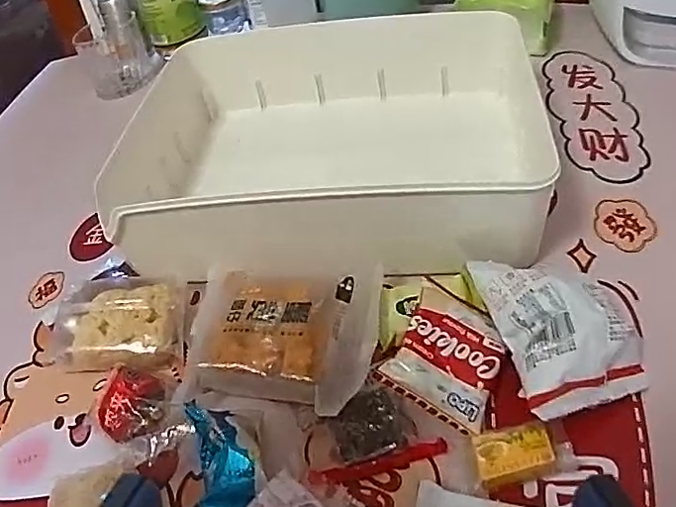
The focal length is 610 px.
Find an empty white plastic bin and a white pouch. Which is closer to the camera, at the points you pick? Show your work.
Empty white plastic bin: at (336, 220), depth ≈ 37.0 cm
White pouch: at (563, 334), depth ≈ 31.4 cm
Compare the depths: 31.4 < 37.0
Closer: white pouch
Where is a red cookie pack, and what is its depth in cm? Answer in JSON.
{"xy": [449, 373], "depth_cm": 33.3}
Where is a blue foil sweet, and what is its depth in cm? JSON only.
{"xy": [222, 457], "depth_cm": 31.4}
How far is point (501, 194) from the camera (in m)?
0.341
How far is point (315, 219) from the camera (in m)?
0.370
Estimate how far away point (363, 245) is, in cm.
38.9
